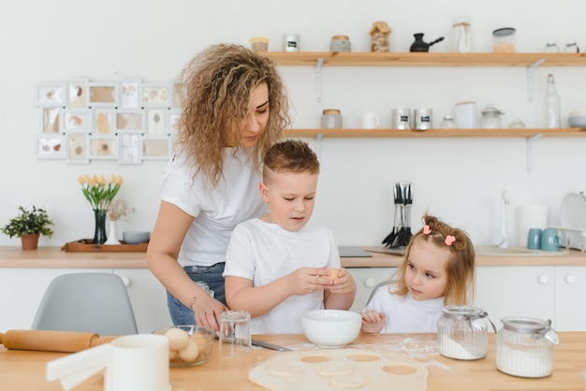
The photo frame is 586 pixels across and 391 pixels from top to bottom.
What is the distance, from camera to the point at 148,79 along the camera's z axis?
2.97m

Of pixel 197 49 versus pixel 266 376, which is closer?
pixel 266 376

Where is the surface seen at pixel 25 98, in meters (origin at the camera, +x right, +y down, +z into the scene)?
(-1.48, -0.54, 2.93)

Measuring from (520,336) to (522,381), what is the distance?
0.27 feet

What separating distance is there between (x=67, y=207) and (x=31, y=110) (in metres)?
0.57

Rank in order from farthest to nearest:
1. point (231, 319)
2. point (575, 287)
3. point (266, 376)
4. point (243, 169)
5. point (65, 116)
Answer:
point (65, 116) → point (575, 287) → point (243, 169) → point (231, 319) → point (266, 376)

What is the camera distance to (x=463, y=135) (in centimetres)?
293

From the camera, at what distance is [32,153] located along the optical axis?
9.62 ft

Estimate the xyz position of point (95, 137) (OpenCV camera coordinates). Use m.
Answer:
(-1.10, -0.32, 2.94)

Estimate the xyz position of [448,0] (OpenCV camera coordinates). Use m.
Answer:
(0.89, -1.11, 3.01)

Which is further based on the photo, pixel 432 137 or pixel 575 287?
pixel 432 137

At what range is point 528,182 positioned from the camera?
9.96ft

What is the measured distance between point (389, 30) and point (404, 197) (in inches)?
35.6

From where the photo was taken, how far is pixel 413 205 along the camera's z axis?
9.86ft

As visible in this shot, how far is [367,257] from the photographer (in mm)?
2475

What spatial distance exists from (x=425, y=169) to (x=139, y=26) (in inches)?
70.9

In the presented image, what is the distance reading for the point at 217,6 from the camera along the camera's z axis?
9.73 feet

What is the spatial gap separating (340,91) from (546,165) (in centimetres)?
126

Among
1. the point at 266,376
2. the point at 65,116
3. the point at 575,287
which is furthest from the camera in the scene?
the point at 65,116

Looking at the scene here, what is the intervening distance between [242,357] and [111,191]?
1902 mm

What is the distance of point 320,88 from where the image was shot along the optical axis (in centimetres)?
298

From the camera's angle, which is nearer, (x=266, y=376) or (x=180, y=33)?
(x=266, y=376)

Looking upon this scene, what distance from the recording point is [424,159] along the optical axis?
302 centimetres
